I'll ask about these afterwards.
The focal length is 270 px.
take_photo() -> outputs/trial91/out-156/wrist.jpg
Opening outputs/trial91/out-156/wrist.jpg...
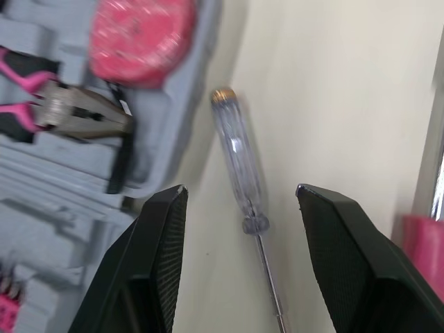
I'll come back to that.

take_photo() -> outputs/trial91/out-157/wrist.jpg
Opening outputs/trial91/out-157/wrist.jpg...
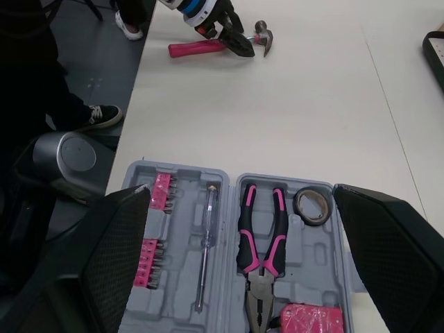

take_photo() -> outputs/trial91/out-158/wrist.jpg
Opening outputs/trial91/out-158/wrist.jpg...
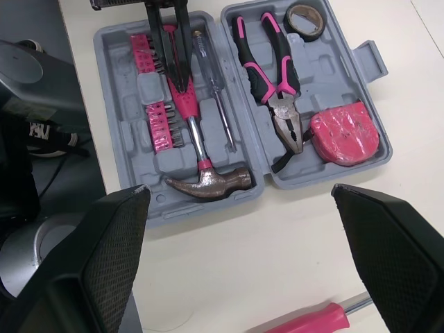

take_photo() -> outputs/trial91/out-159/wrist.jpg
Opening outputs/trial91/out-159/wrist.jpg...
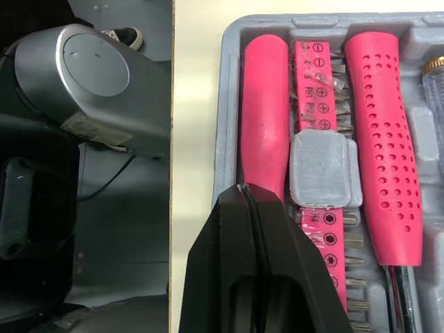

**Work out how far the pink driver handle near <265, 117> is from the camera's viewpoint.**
~0.110 m

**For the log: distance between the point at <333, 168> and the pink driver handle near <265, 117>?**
~0.034 m

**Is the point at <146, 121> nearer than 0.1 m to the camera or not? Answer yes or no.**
no

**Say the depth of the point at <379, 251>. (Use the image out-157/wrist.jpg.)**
~0.073 m

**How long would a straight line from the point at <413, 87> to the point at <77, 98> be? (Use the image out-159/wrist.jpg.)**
~0.219 m

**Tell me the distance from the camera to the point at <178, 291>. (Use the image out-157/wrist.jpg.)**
~0.254 m

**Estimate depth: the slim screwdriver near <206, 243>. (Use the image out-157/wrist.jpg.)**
~0.282 m

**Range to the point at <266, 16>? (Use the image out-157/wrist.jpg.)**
~0.499 m

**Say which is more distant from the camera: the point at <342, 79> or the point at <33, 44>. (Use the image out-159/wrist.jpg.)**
the point at <33, 44>

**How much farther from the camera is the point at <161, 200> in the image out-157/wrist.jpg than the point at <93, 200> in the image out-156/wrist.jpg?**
0.166 m

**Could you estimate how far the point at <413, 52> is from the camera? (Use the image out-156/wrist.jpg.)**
~0.121 m

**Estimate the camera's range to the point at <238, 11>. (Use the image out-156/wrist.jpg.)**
~0.141 m

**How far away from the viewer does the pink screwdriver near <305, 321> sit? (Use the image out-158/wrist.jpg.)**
~0.217 m

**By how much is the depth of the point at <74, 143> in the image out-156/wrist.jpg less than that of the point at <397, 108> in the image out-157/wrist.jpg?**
0.276 m

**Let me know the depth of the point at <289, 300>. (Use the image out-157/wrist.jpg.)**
~0.264 m

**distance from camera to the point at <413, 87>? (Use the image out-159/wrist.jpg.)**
~0.128 m

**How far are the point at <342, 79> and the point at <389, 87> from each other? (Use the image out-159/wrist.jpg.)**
~0.020 m

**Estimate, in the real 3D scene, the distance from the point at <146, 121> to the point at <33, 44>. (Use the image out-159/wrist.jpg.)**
~0.103 m

